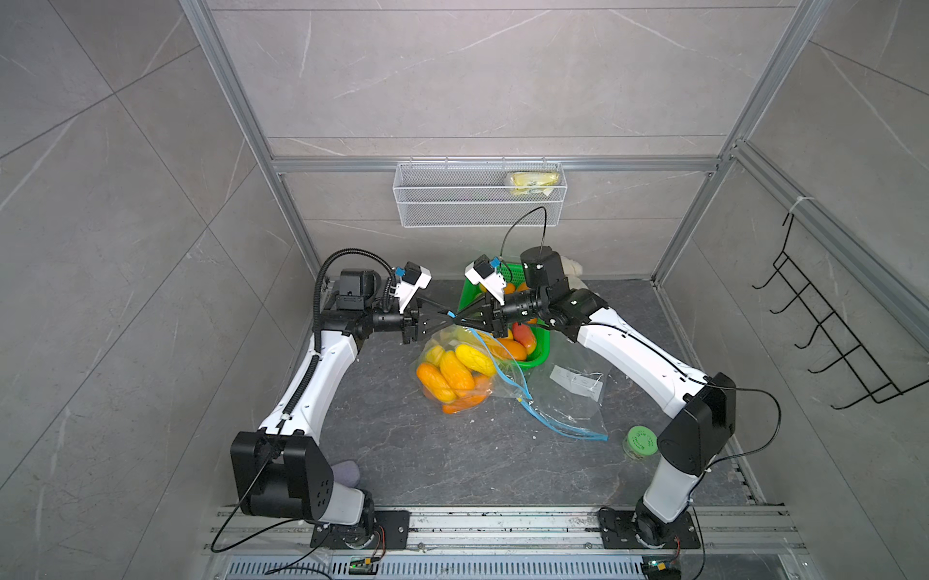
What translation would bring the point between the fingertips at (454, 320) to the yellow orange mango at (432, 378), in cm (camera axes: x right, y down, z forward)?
-5.9, 14.2, 13.8
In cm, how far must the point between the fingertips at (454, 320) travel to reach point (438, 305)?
5.6
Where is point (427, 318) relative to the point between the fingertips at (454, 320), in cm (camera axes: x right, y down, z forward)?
-4.9, -0.6, -3.4
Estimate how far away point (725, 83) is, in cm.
81.0
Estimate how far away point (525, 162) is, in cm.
90.9
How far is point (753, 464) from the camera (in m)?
0.888
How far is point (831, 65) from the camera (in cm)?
67.4
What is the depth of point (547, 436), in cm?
88.3
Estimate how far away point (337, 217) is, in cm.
108.3
